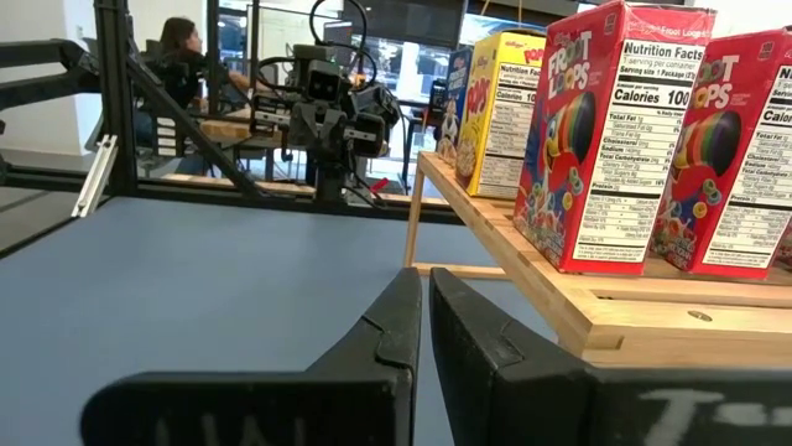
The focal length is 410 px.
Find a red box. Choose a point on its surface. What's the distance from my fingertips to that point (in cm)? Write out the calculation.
Where the fingertips would meet: pixel (429, 292), depth ≈ 10.9 cm
Red box: pixel (724, 214), depth ≈ 19.8 cm
Ahead = object depth - fingertip depth = 19.8 - 10.9 = 8.9 cm
Right of the fingertips ≈ 15.5 cm
Down from the fingertips ≈ -2.3 cm
Total distance = √(ahead² + right² + down²) = √(8.9² + 15.5² + (-2.3)²) = 18.0 cm
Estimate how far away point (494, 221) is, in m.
0.26
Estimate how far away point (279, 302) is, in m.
0.45
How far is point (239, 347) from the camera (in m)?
0.37
